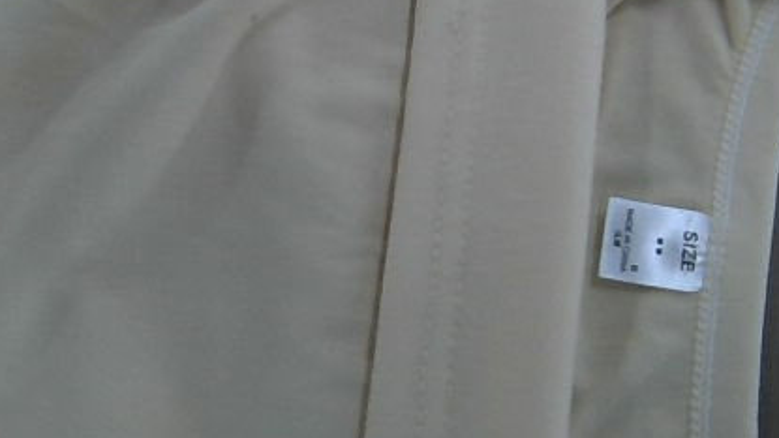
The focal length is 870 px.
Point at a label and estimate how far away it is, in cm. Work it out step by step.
Location: (656, 245)
Edges: (602, 238), (706, 252)
Apparent size = √((706 − 602)² + (252 − 238)²) = 105 px
Real size ≈ 2.6 cm
Depth = focal length × real size ÷ apparent size = 870 × 2.6 ÷ 105 = 21.5 cm
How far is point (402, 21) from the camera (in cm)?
23.0
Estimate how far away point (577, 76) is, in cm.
22.1
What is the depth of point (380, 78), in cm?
22.7
